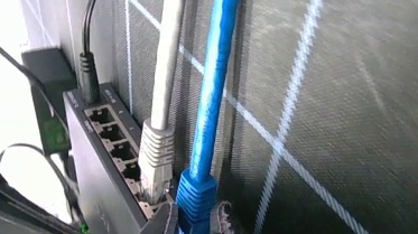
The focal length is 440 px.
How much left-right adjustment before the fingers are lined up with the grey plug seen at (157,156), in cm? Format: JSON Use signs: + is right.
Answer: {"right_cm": -1.4}
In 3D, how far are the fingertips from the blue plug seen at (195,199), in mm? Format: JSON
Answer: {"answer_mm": 10}
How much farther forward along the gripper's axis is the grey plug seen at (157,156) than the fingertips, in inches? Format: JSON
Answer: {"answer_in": 0.9}
